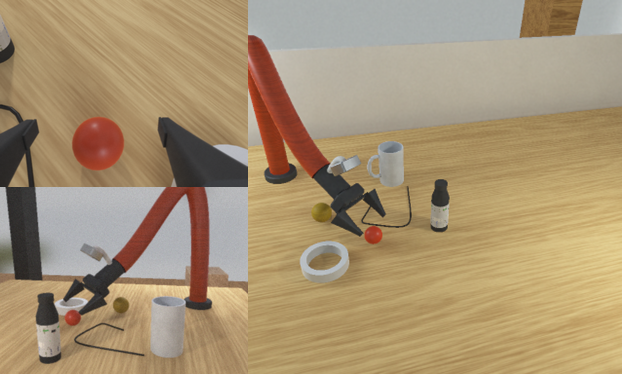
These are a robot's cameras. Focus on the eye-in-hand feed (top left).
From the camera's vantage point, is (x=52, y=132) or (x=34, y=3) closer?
(x=52, y=132)

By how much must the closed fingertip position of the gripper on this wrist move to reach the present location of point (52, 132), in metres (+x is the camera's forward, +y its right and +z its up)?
(0.045, -0.049, -0.015)

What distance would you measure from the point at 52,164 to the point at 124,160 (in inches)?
2.47

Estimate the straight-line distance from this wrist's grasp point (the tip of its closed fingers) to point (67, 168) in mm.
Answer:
61

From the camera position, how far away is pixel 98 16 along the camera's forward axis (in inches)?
11.16

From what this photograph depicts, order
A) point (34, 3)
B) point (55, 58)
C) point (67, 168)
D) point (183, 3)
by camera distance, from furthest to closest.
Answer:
point (183, 3)
point (34, 3)
point (55, 58)
point (67, 168)

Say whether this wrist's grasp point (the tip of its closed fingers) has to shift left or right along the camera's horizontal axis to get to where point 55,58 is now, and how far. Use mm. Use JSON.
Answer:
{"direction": "left", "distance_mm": 63}

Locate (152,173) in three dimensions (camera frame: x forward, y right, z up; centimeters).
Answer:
(17.6, 2.6, -7.2)

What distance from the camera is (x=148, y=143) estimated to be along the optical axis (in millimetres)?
190

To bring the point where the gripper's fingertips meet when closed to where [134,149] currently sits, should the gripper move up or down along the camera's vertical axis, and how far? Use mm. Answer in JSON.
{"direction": "down", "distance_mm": 31}

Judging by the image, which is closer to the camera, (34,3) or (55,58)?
(55,58)

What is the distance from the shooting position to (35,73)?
0.707ft

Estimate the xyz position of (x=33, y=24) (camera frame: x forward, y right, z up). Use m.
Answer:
(0.255, -0.119, 0.089)

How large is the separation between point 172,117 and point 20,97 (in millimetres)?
159

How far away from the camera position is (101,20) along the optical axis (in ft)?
0.918

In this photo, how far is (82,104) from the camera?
0.203 m

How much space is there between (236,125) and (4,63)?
10.52 inches

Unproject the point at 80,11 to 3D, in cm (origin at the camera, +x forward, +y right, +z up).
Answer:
(28.5, -6.4, 12.0)

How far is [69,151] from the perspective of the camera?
176mm

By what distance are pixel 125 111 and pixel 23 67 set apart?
12.5 cm

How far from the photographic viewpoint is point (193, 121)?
211mm

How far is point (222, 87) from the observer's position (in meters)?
0.243

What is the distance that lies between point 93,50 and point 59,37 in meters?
0.047

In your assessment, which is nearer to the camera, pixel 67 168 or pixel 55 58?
pixel 67 168

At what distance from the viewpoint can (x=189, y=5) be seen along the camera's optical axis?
0.334m

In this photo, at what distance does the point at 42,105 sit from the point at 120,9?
0.625 feet

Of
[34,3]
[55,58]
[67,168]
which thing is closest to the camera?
[67,168]
